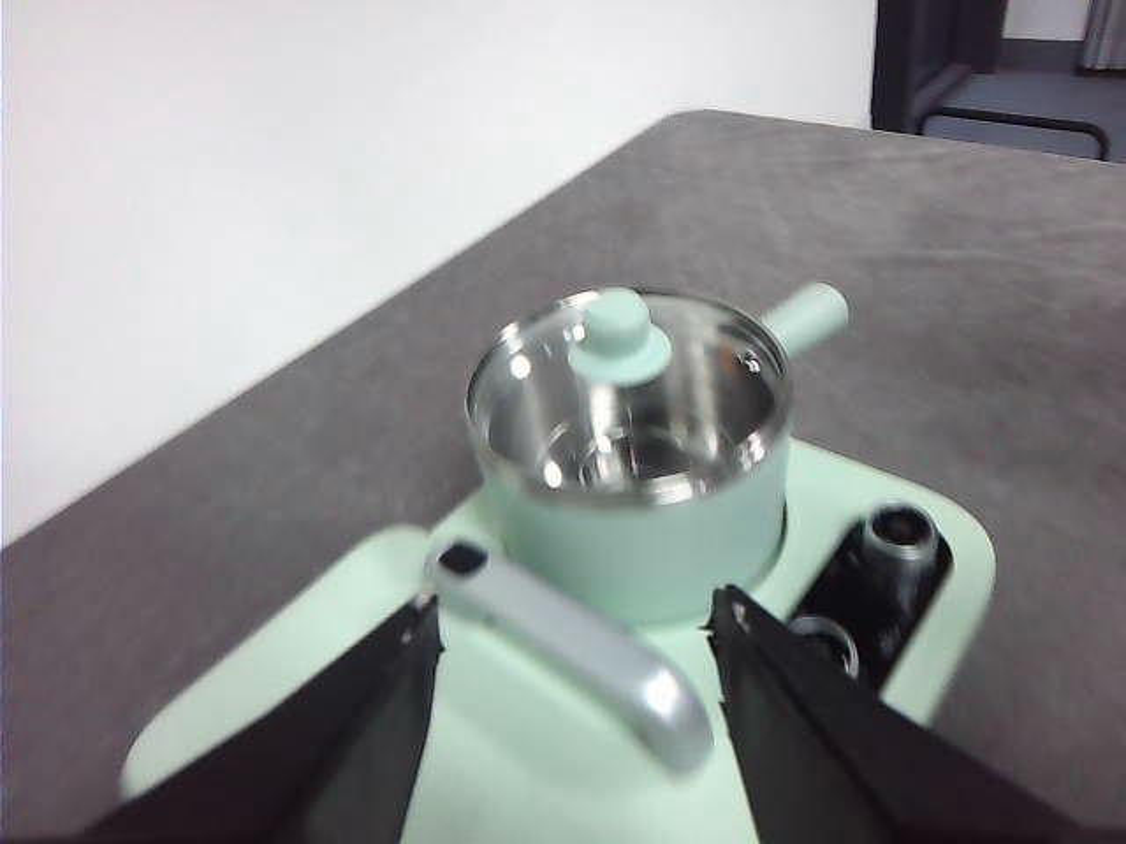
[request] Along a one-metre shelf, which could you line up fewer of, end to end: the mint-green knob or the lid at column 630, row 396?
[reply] the lid
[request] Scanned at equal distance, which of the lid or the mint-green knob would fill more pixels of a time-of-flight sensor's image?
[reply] the lid
